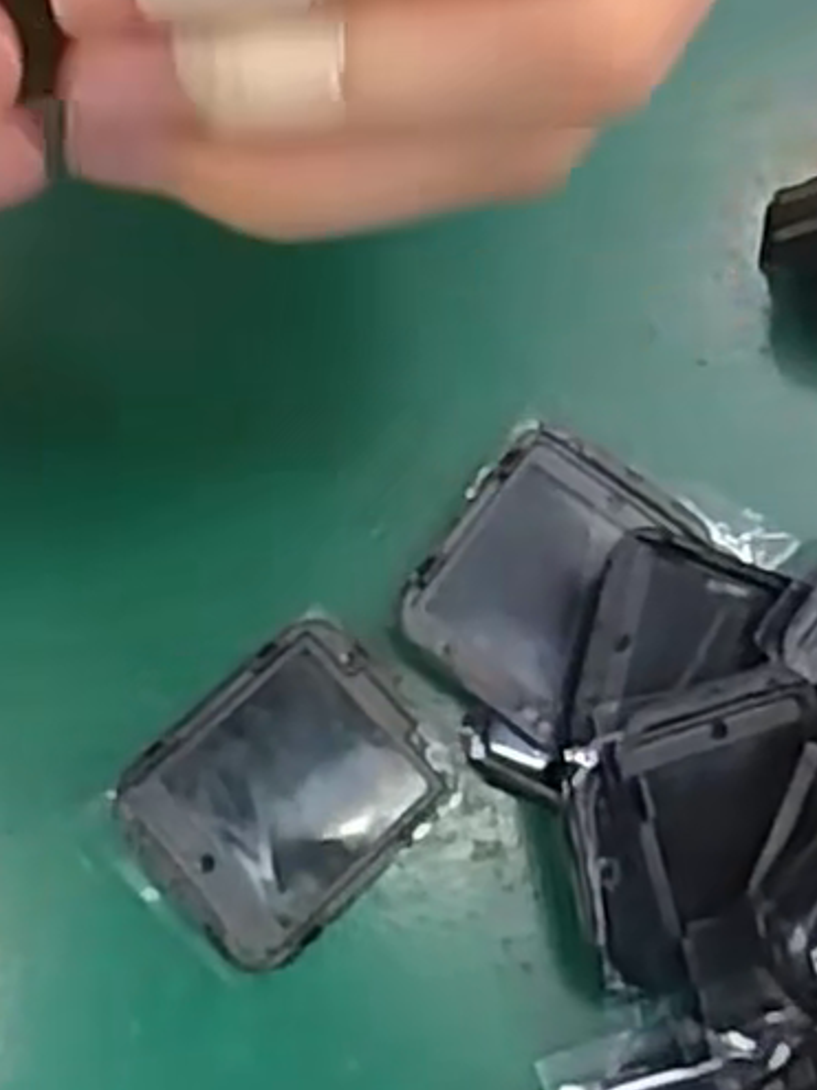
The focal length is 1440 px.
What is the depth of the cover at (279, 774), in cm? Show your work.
Edges: (161, 896), (388, 682)
Physical size ≈ 4.2 cm
Apparent size = √((388 - 161)² + (896 - 682)²) = 312 px
Distance from the camera = focal length × physical size / apparent size = 1440 × 4.2 / 312 = 19.4 cm
